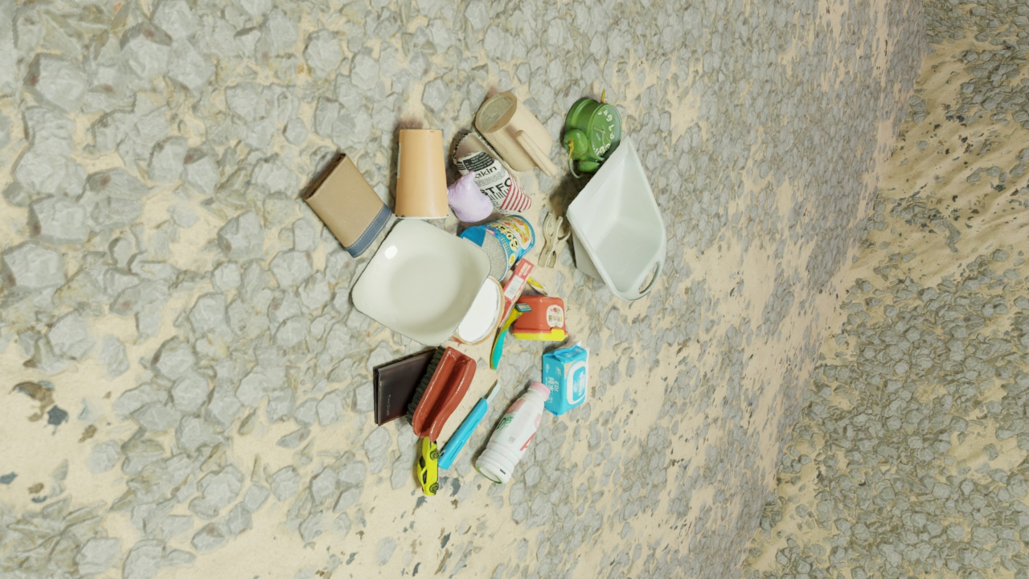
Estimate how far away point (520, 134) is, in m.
1.106
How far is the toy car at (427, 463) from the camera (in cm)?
120.6
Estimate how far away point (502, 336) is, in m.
1.279
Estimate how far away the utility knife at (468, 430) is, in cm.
128.8
